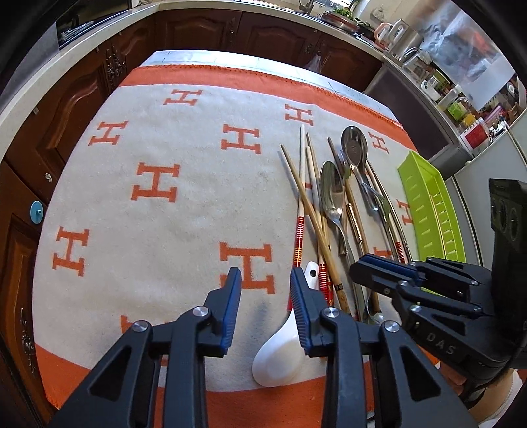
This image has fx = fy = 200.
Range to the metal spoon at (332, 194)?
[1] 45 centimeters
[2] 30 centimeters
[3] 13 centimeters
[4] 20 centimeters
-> 4
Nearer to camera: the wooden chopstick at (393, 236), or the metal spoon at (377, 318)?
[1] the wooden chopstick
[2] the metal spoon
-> 2
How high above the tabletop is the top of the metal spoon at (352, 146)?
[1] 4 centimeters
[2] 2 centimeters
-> 1
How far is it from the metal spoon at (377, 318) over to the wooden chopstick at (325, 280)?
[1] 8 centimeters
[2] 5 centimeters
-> 1
